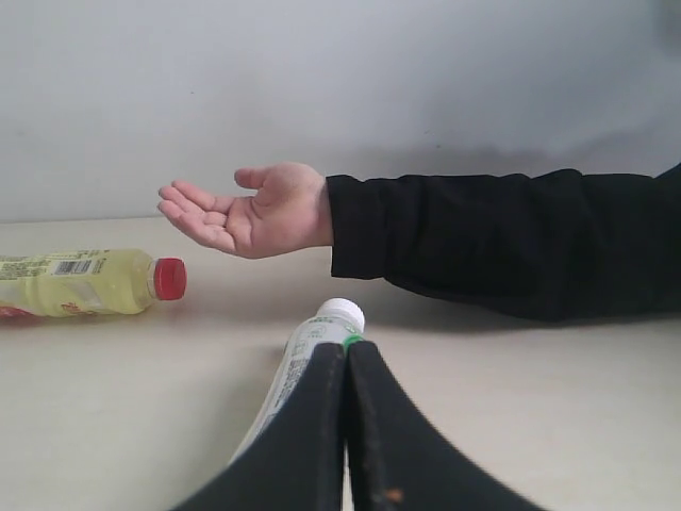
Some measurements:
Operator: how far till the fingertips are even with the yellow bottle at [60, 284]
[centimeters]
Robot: 33.5 cm
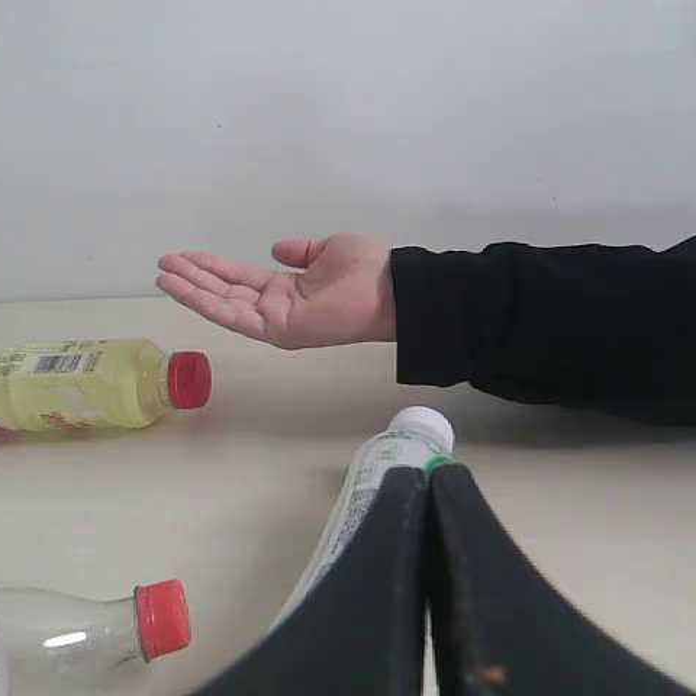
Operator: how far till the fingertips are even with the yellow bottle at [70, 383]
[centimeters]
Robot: 33.5 cm
